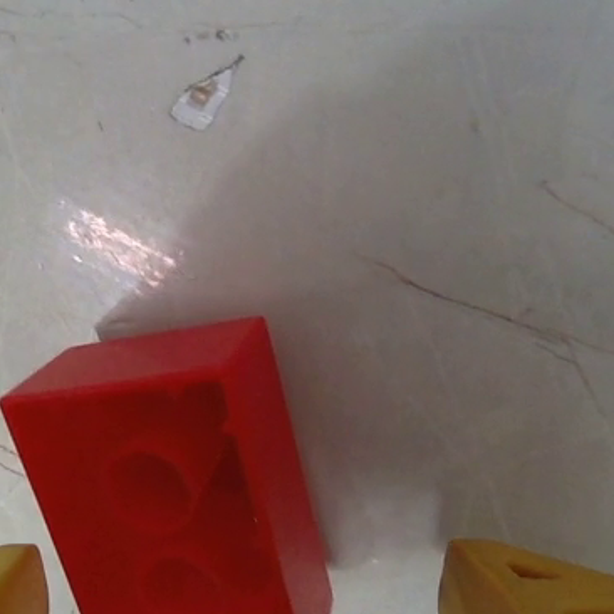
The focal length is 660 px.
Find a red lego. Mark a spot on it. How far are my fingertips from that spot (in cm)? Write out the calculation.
Where the fingertips would meet: pixel (240, 579), depth ≈ 9.3 cm
Red lego: pixel (180, 497), depth ≈ 8.4 cm
Ahead = object depth - fingertip depth = 8.4 - 9.3 = -0.9 cm
Right of the fingertips ≈ -0.8 cm
Down from the fingertips ≈ -1.4 cm
Total distance = sqrt(ahead^2 + right^2 + down^2) = sqrt((-0.9)^2 + (-0.8)^2 + (-1.4)^2) = 1.8 cm
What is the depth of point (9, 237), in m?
0.102
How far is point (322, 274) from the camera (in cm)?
9.0
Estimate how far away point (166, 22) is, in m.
0.085
